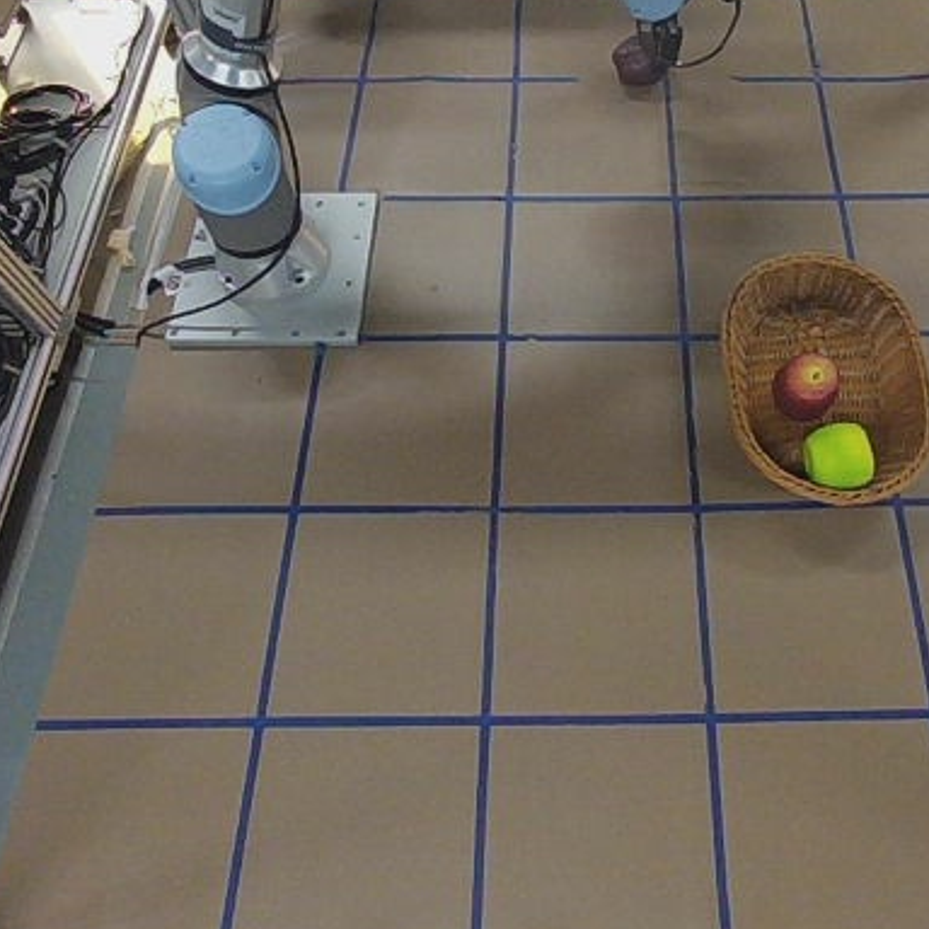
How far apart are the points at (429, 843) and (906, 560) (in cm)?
59.9
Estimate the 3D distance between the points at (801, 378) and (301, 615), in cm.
63.6
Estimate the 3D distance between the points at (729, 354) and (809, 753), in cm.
45.5
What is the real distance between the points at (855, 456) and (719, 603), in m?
0.23
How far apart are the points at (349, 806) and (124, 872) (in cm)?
22.1
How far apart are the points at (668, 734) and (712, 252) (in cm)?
64.2
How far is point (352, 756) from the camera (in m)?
0.93
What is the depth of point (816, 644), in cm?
98.2
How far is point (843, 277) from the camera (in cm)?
115.9
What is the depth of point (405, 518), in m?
1.06
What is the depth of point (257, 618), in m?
1.00
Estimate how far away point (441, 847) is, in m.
0.89
